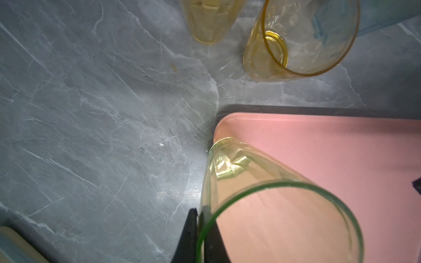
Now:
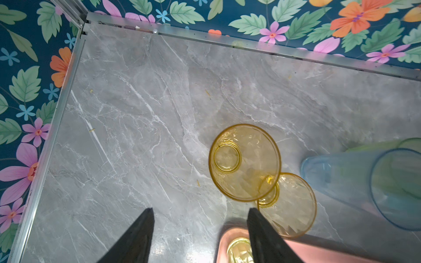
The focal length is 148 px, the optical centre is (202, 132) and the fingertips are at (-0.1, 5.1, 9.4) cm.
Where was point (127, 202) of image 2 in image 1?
[82, 112]
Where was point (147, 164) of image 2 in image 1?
[93, 53]
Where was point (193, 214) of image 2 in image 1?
[175, 111]
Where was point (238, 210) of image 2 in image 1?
[234, 94]
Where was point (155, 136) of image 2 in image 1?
[94, 5]
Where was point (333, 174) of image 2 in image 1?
out of view
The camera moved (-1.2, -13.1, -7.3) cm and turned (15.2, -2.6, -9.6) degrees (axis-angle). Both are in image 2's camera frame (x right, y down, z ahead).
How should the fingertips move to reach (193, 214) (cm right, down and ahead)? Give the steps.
In image 1: (175, 111)
Lens distortion: small, but non-square pixels can throw off triangulation
Estimated depth ~ 29.7 cm
Right of the camera ~ -1.7 cm
Down from the camera ~ 15.4 cm
From the fingertips = (right, down, depth) - fingertips = (-1.7, 15.4, 29.7) - (-0.1, 5.1, 9.4) = (-1.6, 10.3, 20.3) cm
Between the fingers? no
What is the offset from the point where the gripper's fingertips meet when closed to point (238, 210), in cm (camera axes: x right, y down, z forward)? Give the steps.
In image 1: (234, 94)
Lens distortion: small, but non-square pixels can throw off triangulation
Estimated depth ~ 29.6 cm
Right of the camera ~ 7.4 cm
Down from the camera ~ 14.7 cm
From the fingertips = (right, down, depth) - fingertips = (7.4, 14.7, 29.6) - (-0.1, 5.1, 9.4) = (7.5, 9.6, 20.2) cm
Between the fingers? no
